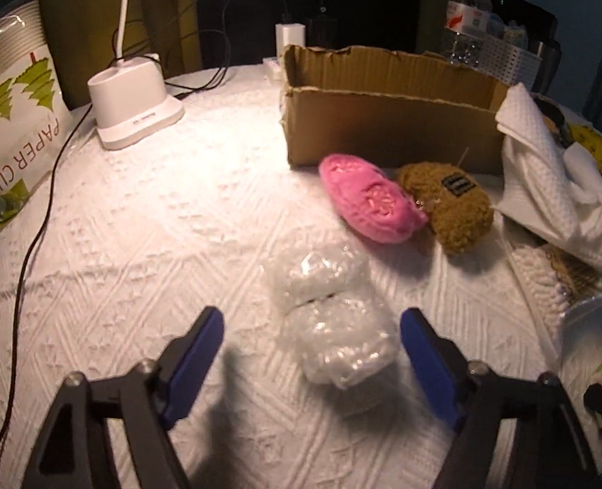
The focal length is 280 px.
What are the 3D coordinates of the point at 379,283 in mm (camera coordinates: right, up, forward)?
(44, -22, 151)

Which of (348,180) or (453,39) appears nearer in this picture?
(348,180)

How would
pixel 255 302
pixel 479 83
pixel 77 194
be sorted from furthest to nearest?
pixel 479 83
pixel 77 194
pixel 255 302

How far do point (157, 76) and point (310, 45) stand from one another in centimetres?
19.5

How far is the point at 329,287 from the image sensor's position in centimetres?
11.4

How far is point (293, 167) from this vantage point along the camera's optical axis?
210mm

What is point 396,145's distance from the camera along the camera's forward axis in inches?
7.50

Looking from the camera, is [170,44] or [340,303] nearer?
[340,303]

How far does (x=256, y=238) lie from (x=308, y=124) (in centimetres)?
8.4

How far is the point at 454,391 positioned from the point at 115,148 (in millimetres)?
323

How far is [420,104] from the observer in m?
0.15

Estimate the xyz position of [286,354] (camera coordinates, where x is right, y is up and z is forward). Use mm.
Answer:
(-7, -53, 126)

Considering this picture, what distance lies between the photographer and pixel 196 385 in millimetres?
81

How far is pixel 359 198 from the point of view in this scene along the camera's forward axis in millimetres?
149

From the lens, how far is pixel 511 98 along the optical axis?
129 mm

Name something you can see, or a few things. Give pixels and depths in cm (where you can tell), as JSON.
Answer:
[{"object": "pink plush", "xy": [368, 203], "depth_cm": 14.6}, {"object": "cardboard box", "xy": [393, 128], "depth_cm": 17.5}, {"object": "paper-cup pack", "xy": [8, 114]}, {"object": "brown plush", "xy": [451, 206], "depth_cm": 15.0}]

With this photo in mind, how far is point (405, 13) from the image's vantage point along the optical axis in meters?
0.66

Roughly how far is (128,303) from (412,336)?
14.9cm
